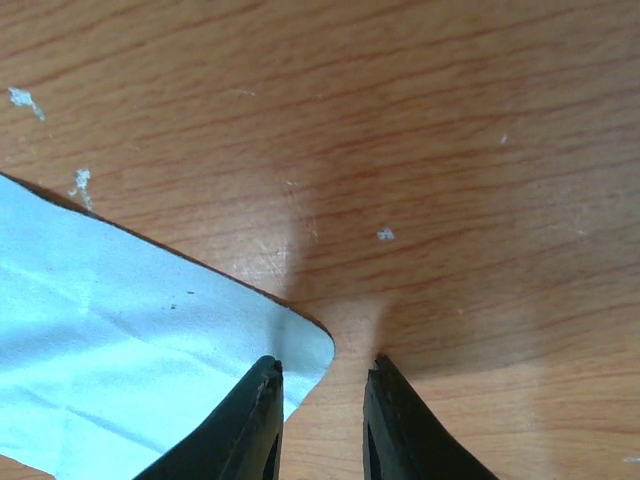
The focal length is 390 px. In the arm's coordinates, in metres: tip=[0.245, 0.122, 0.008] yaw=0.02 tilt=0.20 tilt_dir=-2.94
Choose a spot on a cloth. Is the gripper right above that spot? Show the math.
Cloth: pixel (127, 339)
Spot straight below the gripper: (327, 366)
Error right in the picture ≈ -0.055 m
Error up in the picture ≈ 0.000 m
Picture right, in the arm's axes = (cos(yaw), sin(yaw)) = (cos(0.02), sin(0.02)) = (1.000, 0.020)
Picture up, in the arm's axes = (-sin(yaw), cos(yaw)) = (-0.020, 1.000)
Move = error right × picture right + error up × picture up = -0.055 × (1.000, 0.020) + 0.000 × (-0.020, 1.000) = (-0.055, -0.001) m
Goal = tip + move = (0.245, 0.122) + (-0.055, -0.001) = (0.190, 0.121) m
Distance to move = √((-0.055)² + (-0.001)²) = 0.055 m
Lined up (within 0.02 m)? 0.055 ≥ 0.02, so no
